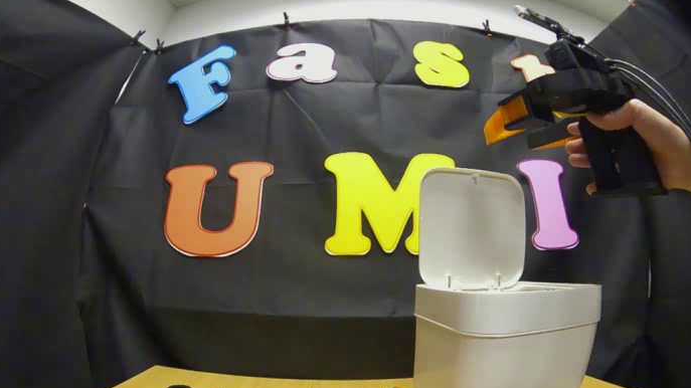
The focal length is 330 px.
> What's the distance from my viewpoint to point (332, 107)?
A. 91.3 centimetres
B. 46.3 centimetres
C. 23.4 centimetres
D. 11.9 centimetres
A
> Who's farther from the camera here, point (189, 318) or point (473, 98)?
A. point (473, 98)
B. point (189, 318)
A
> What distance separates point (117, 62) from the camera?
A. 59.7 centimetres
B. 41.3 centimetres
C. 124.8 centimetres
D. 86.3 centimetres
D
